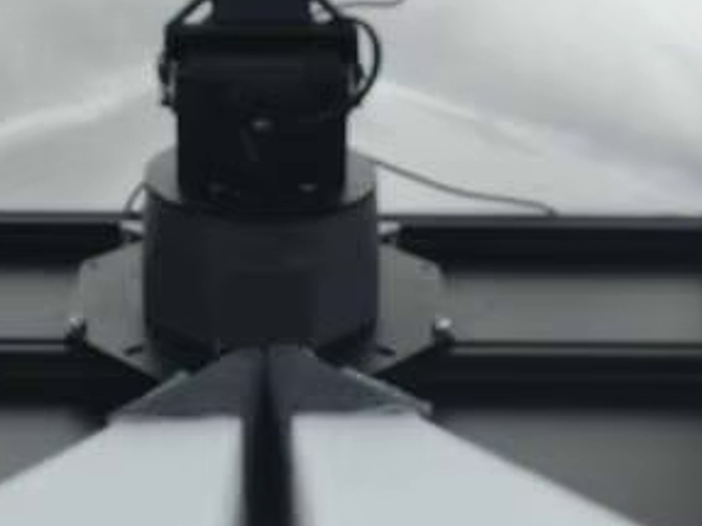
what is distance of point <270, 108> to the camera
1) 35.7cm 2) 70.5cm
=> 2) 70.5cm
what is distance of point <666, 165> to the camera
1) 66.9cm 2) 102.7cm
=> 2) 102.7cm
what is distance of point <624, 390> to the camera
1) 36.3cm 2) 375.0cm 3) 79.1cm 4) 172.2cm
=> 3) 79.1cm
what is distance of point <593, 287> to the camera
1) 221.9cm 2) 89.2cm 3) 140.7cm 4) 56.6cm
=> 2) 89.2cm
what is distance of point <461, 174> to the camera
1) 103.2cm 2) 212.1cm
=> 1) 103.2cm
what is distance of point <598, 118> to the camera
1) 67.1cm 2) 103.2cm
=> 2) 103.2cm
